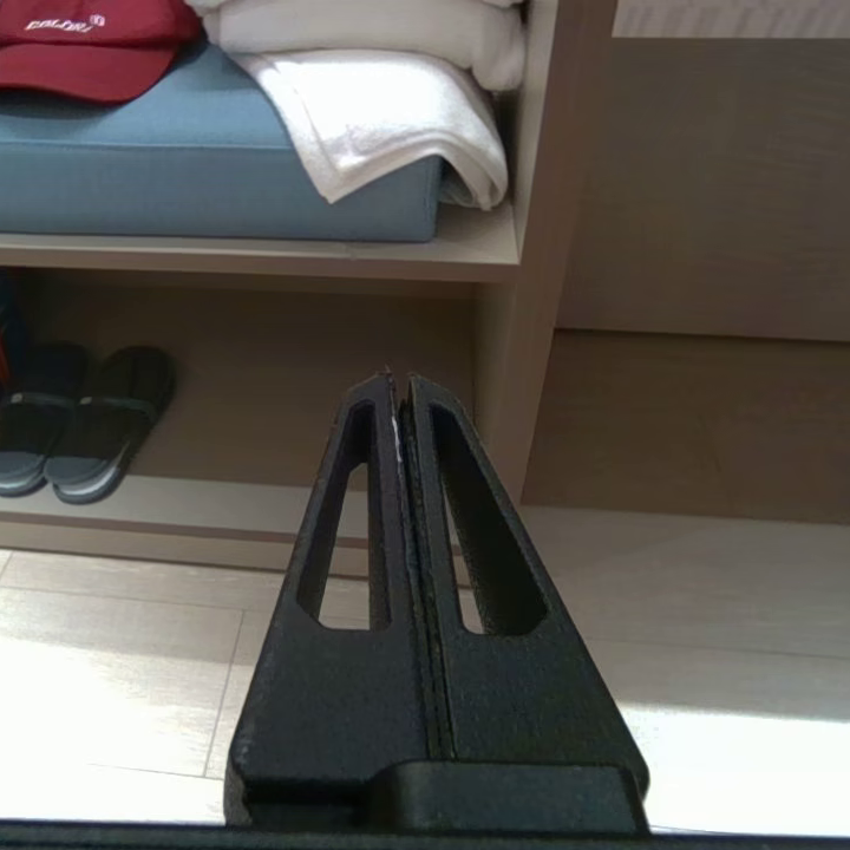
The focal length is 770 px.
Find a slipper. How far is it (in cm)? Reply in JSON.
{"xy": [116, 417], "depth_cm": 97.8}
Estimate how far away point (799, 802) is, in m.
0.712
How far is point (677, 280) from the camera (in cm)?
117.1
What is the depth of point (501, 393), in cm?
71.0
